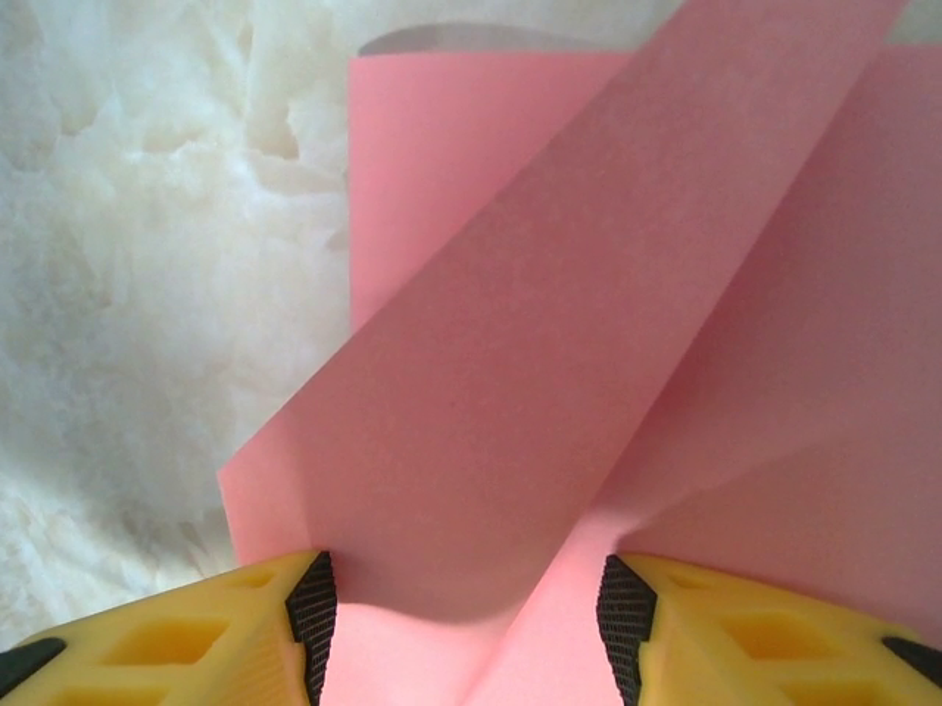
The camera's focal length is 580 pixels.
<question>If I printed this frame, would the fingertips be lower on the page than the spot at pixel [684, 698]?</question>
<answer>no</answer>
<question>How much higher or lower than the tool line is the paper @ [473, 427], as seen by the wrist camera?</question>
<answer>up 2.5 centimetres</answer>
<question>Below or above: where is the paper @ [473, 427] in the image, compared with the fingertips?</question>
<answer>above</answer>
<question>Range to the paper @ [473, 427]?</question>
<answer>8.8 centimetres</answer>
